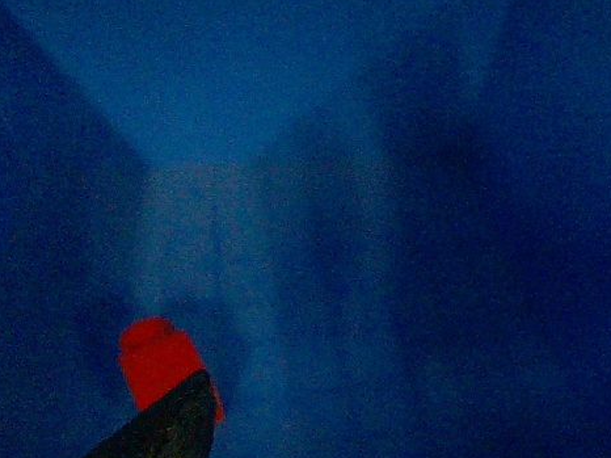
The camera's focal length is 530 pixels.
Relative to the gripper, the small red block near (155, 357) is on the left.
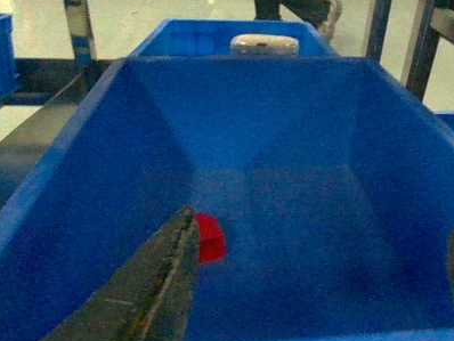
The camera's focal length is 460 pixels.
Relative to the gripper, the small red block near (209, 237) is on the left.
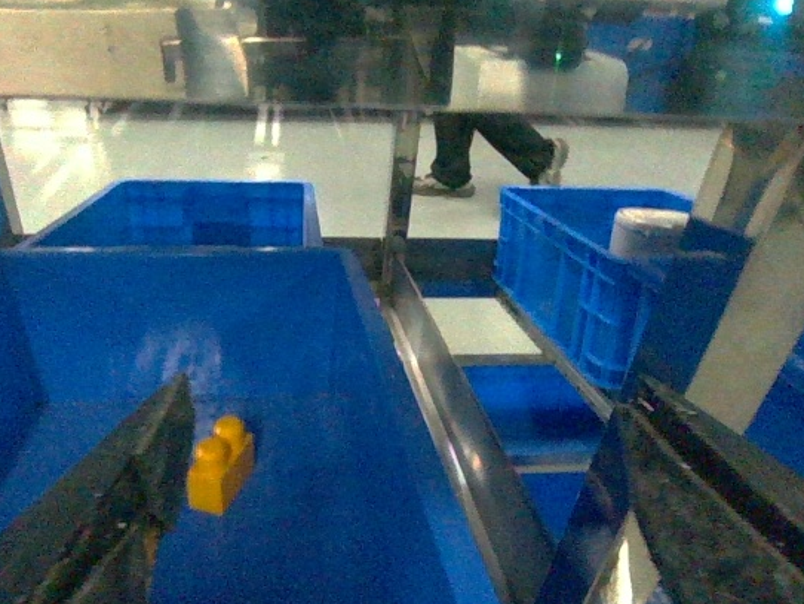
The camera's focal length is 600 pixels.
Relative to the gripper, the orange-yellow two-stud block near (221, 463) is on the left.
